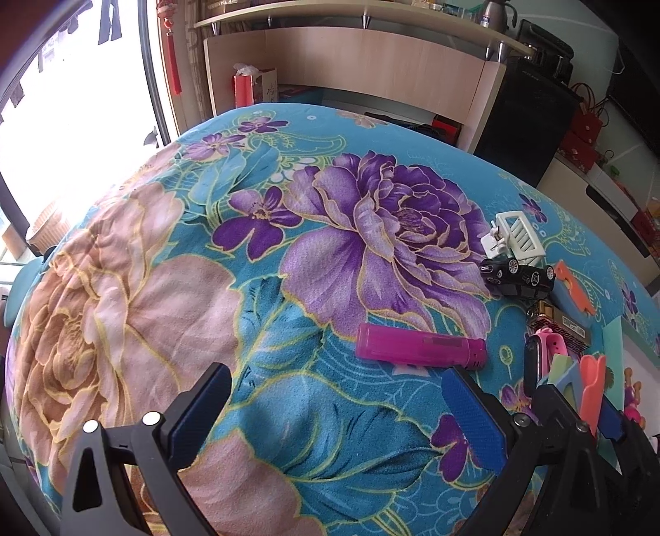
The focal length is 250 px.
What's the camera's distance to the spot at (343, 99)? (Unit: cm) Answer: ~128.5 centimetres
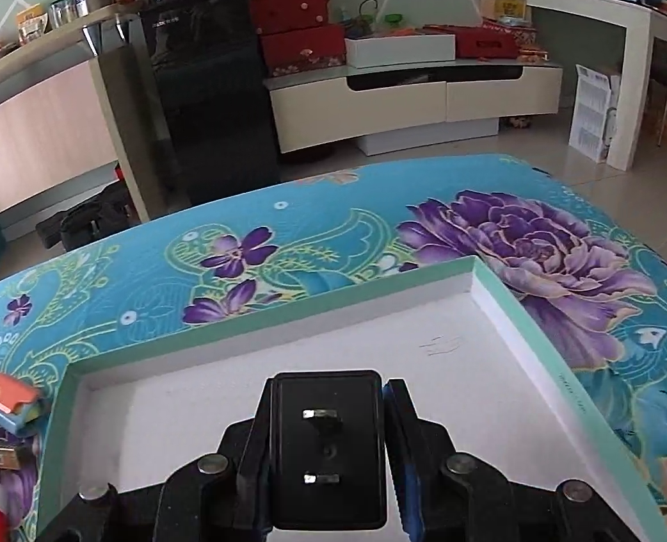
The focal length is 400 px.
What's the camera's distance to the black plug adapter at (330, 452)? (Unit: cm) Answer: ~8.5 centimetres
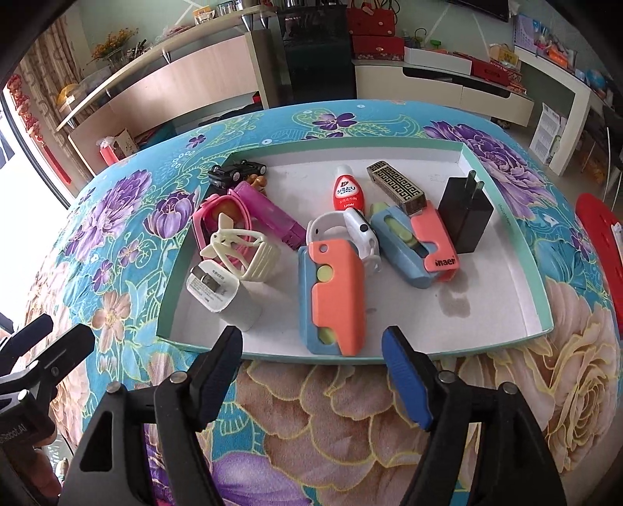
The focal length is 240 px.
What's the camera's distance to the orange-and-blue toy at (335, 296)? (Unit: cm) Answer: ~13.9 centimetres
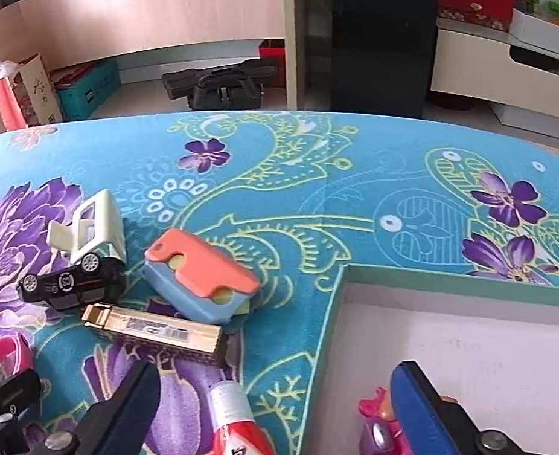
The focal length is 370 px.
What's the camera's distance to the black cabinet at (380, 11)? (Unit: cm) Answer: ~97.0 centimetres
